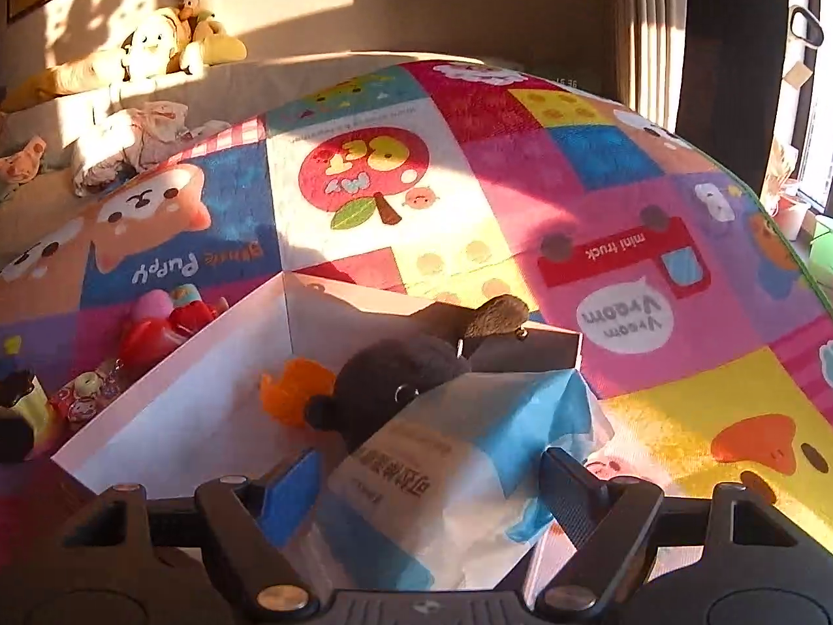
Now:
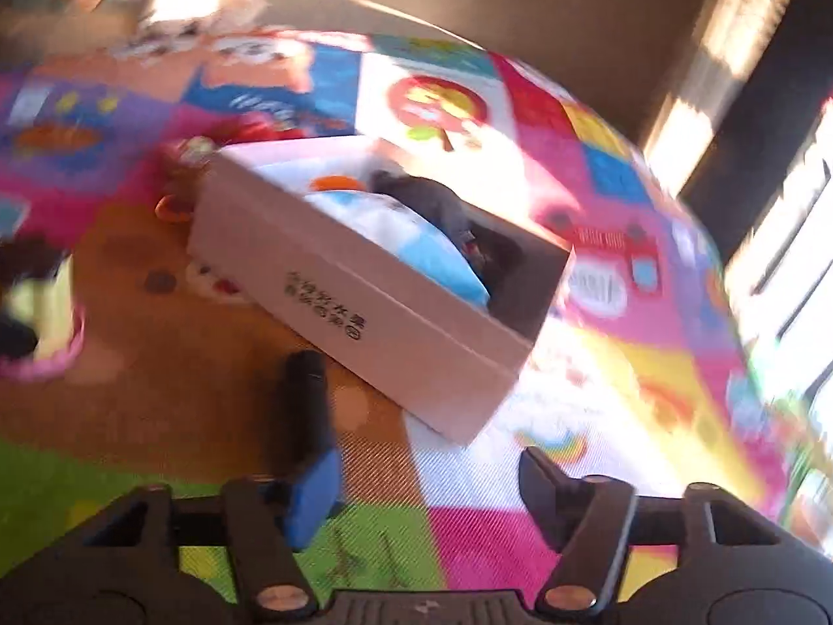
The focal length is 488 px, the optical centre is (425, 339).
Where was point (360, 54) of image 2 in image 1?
[257, 145]
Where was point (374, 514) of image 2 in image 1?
out of view
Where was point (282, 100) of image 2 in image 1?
[186, 249]
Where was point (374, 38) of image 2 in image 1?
[268, 119]
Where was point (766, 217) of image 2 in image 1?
[778, 104]
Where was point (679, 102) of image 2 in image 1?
[636, 18]
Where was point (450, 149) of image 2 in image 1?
[394, 219]
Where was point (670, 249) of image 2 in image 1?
[699, 214]
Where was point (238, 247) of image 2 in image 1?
hidden
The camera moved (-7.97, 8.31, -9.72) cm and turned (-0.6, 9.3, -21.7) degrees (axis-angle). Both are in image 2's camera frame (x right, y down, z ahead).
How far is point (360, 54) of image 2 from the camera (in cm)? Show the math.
Same point in image 1: (257, 145)
Lens distortion: too large to triangulate
Depth by eye ≈ 55.0 cm
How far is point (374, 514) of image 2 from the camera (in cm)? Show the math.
Same point in image 1: out of view, so can't triangulate
Depth by eye ≈ 18.7 cm
